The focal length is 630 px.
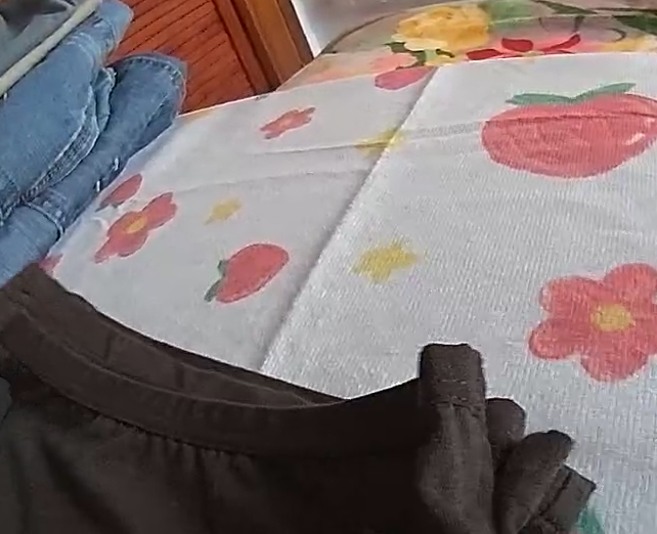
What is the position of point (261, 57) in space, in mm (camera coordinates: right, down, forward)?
(-164, -478, 1397)

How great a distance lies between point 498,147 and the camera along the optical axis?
26.1 centimetres

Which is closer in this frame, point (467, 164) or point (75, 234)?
point (467, 164)

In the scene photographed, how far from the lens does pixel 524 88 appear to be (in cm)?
30.1

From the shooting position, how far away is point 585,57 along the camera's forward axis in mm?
311

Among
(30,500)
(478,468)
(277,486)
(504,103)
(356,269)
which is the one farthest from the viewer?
(504,103)

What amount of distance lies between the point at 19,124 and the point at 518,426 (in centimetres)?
33.1

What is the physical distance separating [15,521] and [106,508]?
0.040 meters

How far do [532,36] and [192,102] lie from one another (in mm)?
659

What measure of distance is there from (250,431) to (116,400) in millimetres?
49

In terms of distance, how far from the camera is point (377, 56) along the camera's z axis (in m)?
1.217

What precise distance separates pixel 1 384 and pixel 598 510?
186 millimetres

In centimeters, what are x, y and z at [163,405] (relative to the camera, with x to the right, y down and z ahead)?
(-4.7, 3.7, 17.2)

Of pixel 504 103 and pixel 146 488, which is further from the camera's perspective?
pixel 504 103

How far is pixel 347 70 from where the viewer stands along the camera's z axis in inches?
47.65

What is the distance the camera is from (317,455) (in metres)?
0.145

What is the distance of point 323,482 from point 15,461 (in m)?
0.110

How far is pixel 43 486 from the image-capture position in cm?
17.3

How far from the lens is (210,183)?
0.346 m

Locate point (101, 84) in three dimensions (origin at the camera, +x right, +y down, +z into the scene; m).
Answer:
(-0.160, -0.131, 0.415)

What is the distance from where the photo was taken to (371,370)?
7.33 inches

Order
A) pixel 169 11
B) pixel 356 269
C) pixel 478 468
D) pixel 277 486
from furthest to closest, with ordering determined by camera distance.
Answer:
1. pixel 169 11
2. pixel 356 269
3. pixel 277 486
4. pixel 478 468

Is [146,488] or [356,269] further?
[356,269]
